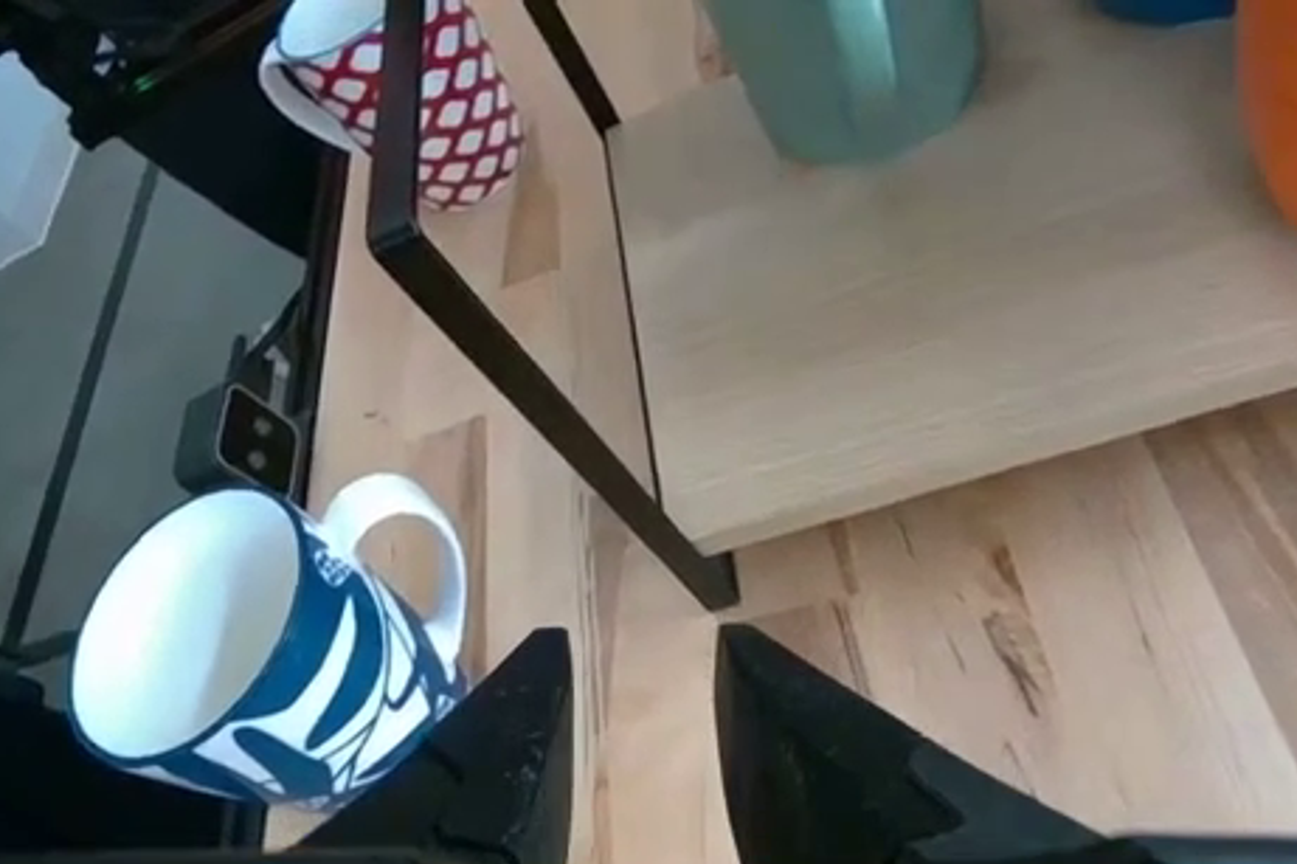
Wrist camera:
<question>Should the camera swing left or right to carry the blue-striped mug at pixel [268, 679] away from the centre of the view?</question>
<answer>Right.</answer>
<question>If this image were a map with north pointing up, which of the handle at pixel [381, 496] or the blue-striped mug at pixel [268, 679] would lie further north?</question>
<answer>The handle.</answer>
<question>Which way should the wrist camera pan, left or right, to bring the red-patterned mug at pixel [324, 54] to the middle of the image?</question>
<answer>Left.</answer>
<question>In image coordinates where y increases downward, which object has the bigger y value: the handle at pixel [381, 496] or the blue-striped mug at pixel [268, 679]?</question>
<answer>The blue-striped mug.</answer>
<question>Which half of the frame is the better place to drop a tool that must not touch the blue-striped mug at pixel [268, 679], right or left?</question>
<answer>Right.</answer>
